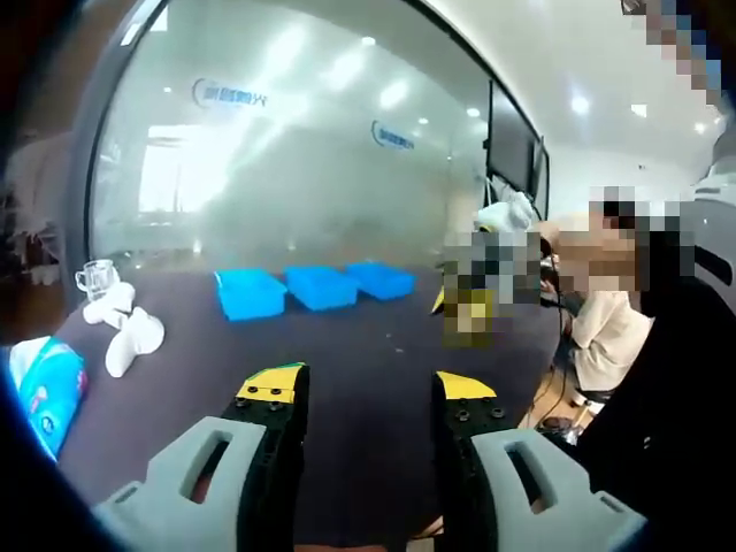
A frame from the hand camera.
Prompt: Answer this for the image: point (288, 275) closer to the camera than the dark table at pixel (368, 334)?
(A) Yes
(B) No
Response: B

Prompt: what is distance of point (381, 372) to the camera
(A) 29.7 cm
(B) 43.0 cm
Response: A

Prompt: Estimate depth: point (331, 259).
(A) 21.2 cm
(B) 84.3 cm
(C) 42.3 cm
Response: B

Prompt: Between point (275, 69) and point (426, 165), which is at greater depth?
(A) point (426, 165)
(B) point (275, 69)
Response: A

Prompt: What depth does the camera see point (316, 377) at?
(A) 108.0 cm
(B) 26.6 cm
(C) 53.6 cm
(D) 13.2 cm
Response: B

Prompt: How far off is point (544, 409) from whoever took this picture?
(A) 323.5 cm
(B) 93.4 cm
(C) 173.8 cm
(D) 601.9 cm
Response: B

